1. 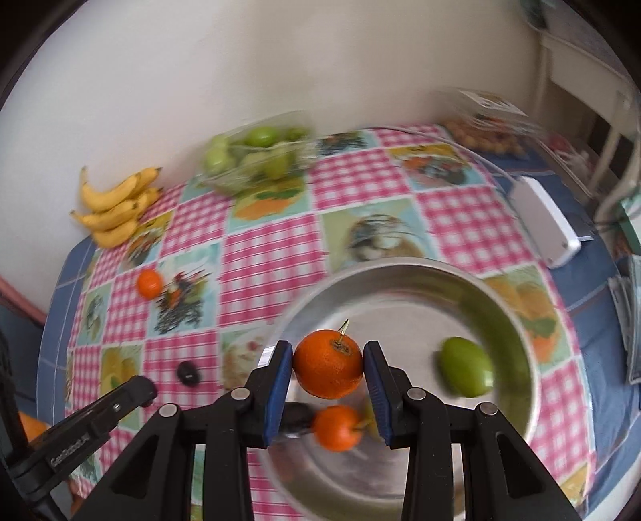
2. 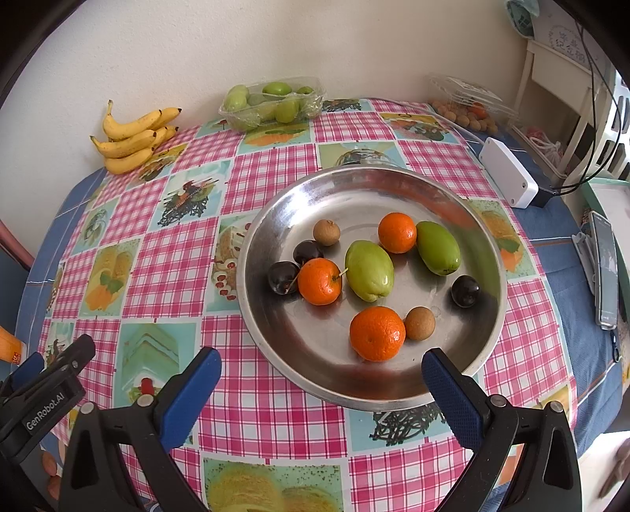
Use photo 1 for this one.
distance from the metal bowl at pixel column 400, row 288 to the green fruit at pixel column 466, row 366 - 9.1 cm.
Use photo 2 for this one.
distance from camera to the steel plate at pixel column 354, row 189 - 25.0 cm.
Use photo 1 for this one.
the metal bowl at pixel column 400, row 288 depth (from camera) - 21.4 cm.
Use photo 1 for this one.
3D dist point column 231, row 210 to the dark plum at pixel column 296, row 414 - 28.1 cm.
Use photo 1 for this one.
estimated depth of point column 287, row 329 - 19.9 cm.
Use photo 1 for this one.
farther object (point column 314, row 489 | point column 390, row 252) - Point column 390, row 252.
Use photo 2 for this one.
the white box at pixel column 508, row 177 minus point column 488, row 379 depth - 8.2 cm.
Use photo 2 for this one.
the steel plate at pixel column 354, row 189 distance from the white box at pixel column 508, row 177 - 22.9 cm.
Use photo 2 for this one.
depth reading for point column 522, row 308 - 18.0 cm.
